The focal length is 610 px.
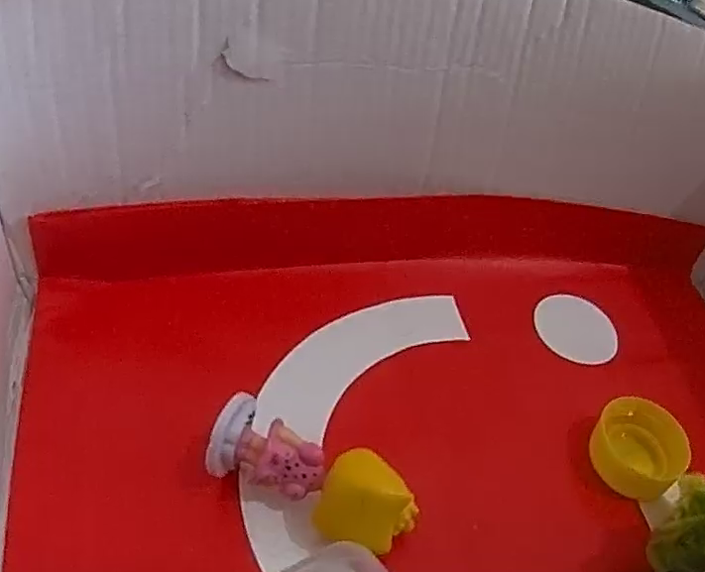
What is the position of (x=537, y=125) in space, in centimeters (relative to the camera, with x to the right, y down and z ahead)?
(6.0, -5.6, 19.2)

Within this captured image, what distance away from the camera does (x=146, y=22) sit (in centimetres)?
14.7

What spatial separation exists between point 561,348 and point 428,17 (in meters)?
0.113

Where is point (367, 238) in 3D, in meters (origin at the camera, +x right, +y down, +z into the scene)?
(0.005, -0.016, 0.203)

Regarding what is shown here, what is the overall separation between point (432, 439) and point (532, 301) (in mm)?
75

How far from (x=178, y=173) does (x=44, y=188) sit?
41 mm

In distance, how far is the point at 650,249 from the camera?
0.753ft

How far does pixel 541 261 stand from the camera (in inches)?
8.80

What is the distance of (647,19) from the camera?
0.564 ft

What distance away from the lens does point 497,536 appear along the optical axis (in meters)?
0.138

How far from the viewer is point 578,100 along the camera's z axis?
18.8 centimetres

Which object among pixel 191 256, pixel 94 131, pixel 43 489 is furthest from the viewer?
pixel 191 256

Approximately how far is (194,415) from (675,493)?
0.138 metres

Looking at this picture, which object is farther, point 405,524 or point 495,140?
point 495,140

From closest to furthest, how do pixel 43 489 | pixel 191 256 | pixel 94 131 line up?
pixel 43 489
pixel 94 131
pixel 191 256

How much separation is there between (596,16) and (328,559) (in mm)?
176

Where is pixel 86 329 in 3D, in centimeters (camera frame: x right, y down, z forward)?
(-8.0, 1.0, 17.2)

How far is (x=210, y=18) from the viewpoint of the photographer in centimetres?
15.2

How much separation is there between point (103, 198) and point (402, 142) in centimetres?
9.2

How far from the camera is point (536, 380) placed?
0.599 feet

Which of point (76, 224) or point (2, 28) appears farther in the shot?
point (76, 224)

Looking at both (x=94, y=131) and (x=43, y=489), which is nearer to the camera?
(x=43, y=489)

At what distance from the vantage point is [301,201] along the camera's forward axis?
190 millimetres
